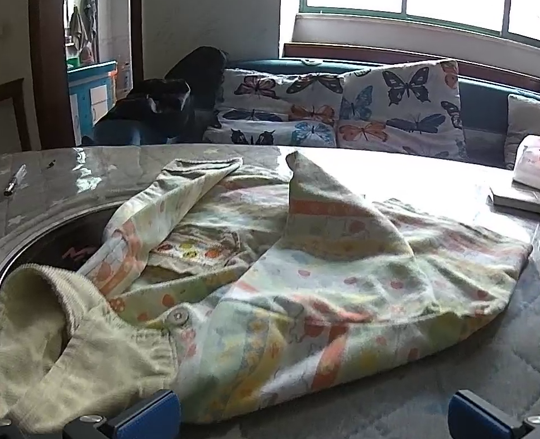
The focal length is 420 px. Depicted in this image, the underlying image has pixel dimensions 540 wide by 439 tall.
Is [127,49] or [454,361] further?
[127,49]

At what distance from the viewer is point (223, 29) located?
2.070m

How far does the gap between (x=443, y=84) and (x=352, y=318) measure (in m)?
1.852

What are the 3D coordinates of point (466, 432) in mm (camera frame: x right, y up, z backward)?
(56, -60, -98)

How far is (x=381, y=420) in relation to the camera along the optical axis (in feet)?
0.602

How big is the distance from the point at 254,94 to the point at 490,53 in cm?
164.4

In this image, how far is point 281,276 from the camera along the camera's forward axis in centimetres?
28.3

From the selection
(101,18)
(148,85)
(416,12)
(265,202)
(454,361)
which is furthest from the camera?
(101,18)

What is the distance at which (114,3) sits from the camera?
3.861 meters

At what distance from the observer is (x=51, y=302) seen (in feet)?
0.591

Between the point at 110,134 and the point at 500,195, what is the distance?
4.662 ft

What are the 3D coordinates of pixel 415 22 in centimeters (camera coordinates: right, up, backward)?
(90.1, 134.5, -241.1)

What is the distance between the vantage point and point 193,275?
0.948ft

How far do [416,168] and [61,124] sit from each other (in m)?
2.775

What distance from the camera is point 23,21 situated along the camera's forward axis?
2210 mm

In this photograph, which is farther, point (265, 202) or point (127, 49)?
point (127, 49)

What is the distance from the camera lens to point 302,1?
8.565ft

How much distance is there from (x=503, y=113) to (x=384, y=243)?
190.9 centimetres

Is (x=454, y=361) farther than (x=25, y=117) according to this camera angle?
No

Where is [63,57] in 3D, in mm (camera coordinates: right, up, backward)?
(-1442, 1180, -2501)

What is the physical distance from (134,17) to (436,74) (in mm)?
1661

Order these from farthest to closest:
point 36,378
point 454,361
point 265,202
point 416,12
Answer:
point 416,12
point 265,202
point 454,361
point 36,378

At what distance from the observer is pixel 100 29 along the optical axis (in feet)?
12.798
